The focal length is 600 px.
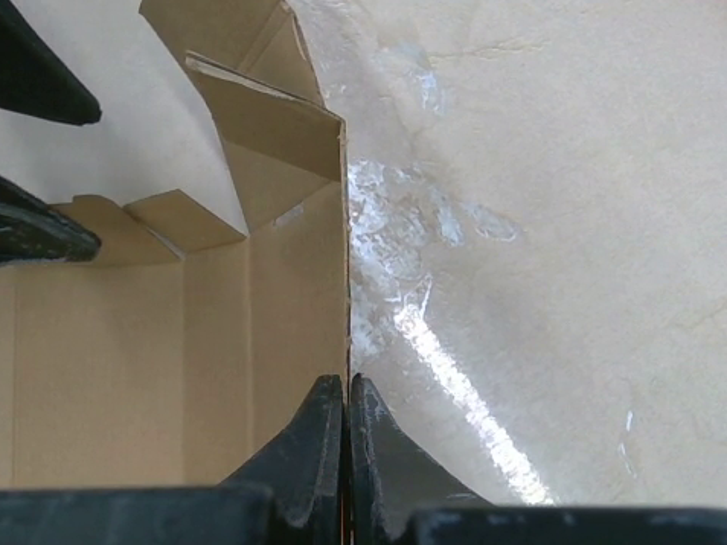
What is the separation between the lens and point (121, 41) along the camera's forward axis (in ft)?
1.066

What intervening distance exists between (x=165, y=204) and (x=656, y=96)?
0.248m

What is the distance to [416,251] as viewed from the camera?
11.91 inches

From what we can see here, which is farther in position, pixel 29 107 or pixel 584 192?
pixel 584 192

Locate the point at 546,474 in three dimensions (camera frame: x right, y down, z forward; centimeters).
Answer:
(8.8, 9.7, 28.3)

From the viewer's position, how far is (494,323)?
0.971 ft

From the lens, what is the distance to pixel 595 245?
0.989 feet

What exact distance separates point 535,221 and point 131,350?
20.9 cm

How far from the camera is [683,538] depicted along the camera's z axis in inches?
1.23

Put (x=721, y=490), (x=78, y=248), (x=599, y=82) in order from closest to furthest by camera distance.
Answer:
(x=78, y=248) → (x=721, y=490) → (x=599, y=82)

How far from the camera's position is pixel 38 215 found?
0.196m

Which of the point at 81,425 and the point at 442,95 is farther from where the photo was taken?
the point at 442,95

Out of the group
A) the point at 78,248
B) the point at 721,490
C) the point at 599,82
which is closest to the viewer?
the point at 78,248

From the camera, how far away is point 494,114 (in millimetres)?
314

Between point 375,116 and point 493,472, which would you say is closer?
point 493,472

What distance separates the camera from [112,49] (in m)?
0.324

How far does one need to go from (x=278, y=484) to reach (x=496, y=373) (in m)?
0.227

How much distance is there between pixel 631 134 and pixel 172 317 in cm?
24.7

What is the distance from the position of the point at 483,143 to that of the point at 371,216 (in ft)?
0.226

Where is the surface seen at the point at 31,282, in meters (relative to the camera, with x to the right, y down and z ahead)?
(-0.167, 0.005, 0.297)

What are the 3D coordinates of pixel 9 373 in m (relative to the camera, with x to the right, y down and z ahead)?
(-0.176, 0.050, 0.290)

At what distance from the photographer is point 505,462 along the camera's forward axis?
0.284 metres

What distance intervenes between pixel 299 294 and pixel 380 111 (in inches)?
4.72
